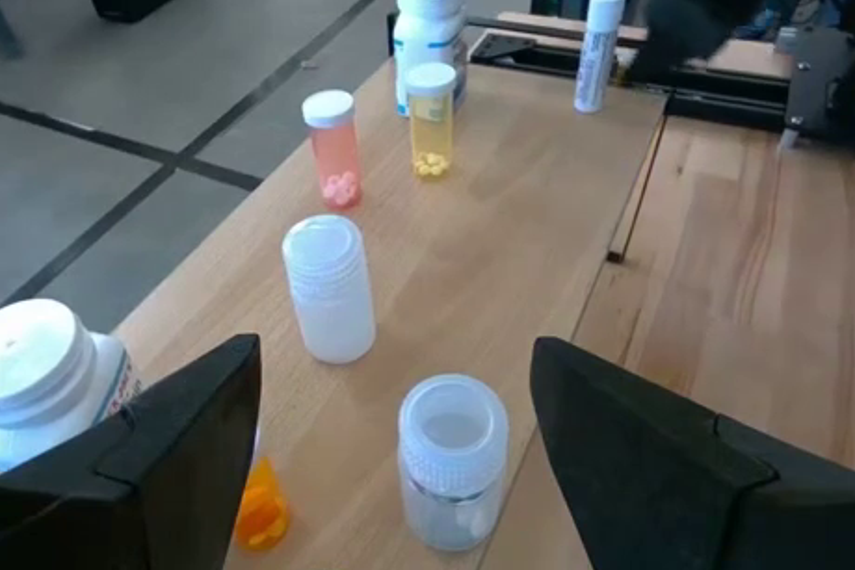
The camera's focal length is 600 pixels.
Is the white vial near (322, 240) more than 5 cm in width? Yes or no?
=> No
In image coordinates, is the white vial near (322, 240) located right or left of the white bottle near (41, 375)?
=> Right
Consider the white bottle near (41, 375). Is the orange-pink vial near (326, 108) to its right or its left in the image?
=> Right
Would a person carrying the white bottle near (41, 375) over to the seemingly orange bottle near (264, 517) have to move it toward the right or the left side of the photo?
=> Right
